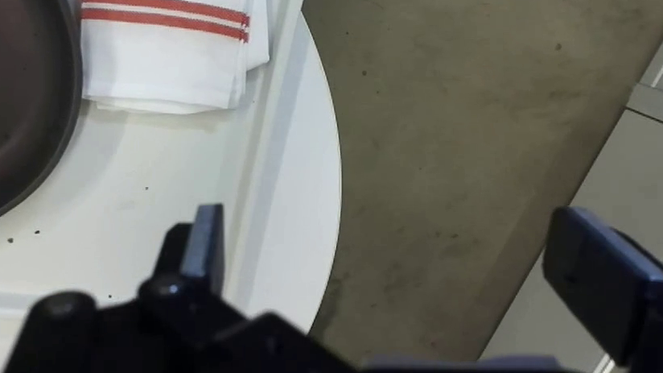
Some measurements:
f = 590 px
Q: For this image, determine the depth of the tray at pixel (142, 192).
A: Close to 22.8 in.
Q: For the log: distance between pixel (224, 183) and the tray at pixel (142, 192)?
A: About 3.3 in.
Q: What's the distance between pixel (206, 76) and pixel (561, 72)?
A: Looks like 44.2 in.
